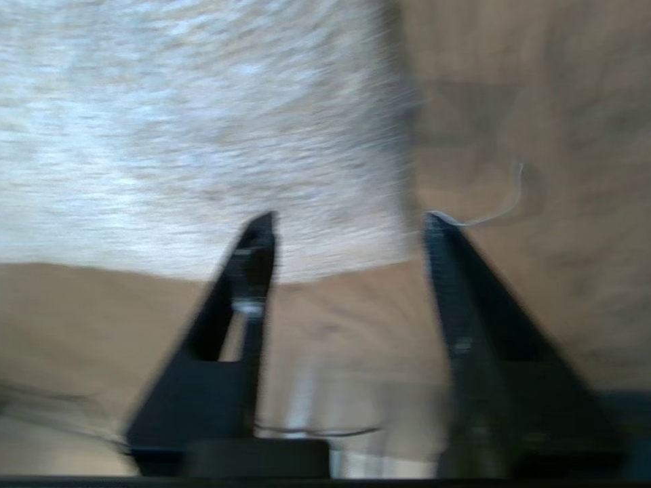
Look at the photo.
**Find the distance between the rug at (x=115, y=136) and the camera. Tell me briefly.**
About 7.3 inches.

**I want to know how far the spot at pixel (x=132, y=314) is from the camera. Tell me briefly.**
17.4 inches from the camera.

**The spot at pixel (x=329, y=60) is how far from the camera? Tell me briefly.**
5.8 inches from the camera.

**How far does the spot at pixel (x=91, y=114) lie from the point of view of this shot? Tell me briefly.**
Roughly 6.9 inches from the viewpoint.

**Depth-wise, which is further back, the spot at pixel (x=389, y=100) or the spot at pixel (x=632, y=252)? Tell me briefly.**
The spot at pixel (x=632, y=252) sits farther back.

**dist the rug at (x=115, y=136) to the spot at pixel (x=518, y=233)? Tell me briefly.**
approx 7.7 inches

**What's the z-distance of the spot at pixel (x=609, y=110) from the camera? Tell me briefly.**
Close to 6.3 inches.

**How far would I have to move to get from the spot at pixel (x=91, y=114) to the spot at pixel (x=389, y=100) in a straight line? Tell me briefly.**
Just about 4.7 inches.

